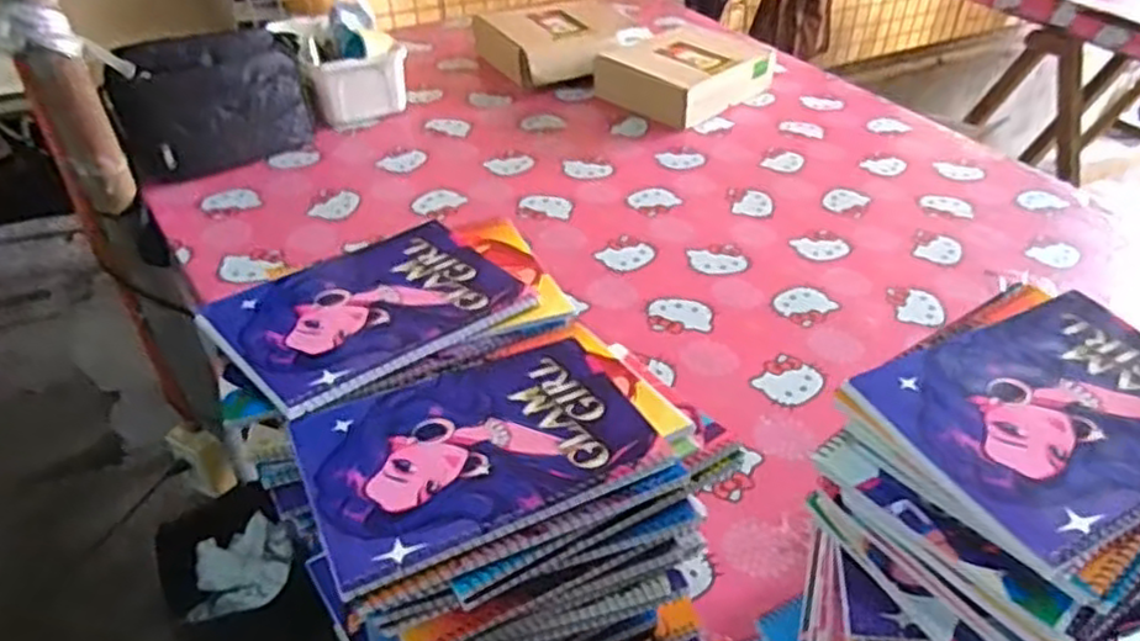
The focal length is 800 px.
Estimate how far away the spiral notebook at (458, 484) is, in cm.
48.8
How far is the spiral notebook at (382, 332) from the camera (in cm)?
57.9
